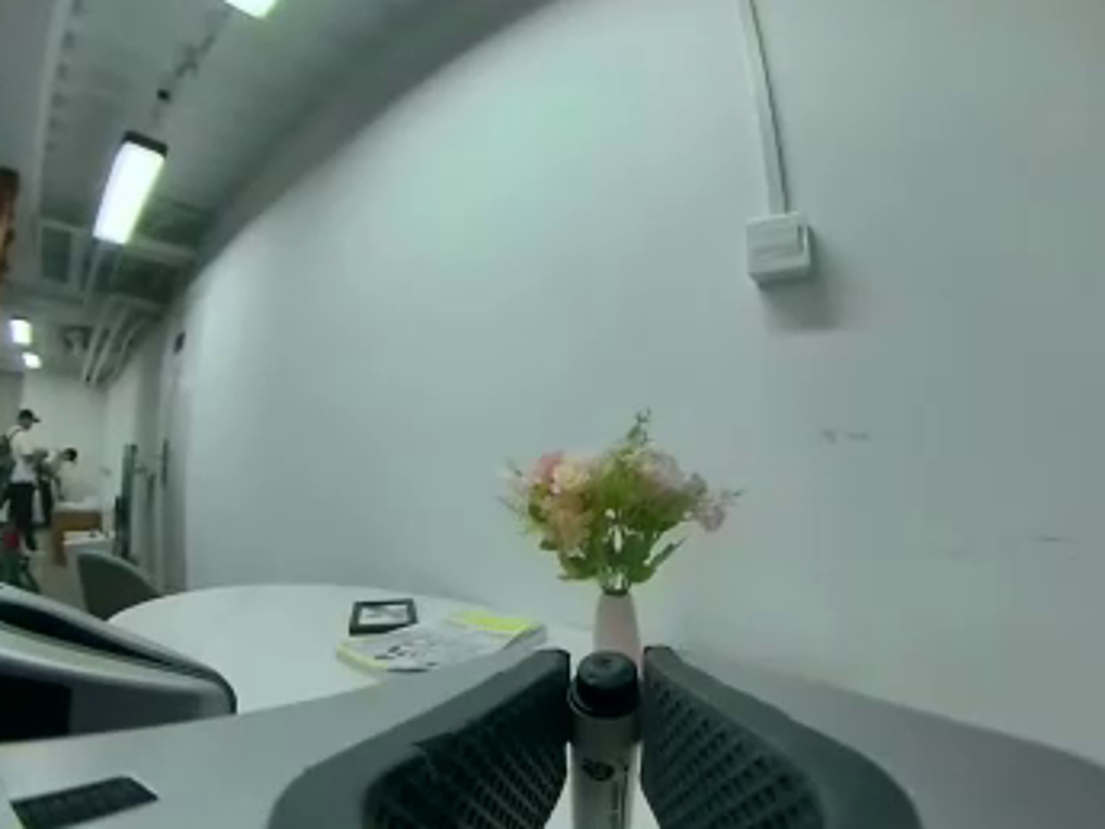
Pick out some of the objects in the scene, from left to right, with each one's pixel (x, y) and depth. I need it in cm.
black framed card: [389, 616]; 80.2 cm
yellow paper booklet: [466, 635]; 71.6 cm
pink flower bouquet: [610, 516]; 52.8 cm
flower vase: [616, 628]; 55.7 cm
white wall socket box: [779, 248]; 64.1 cm

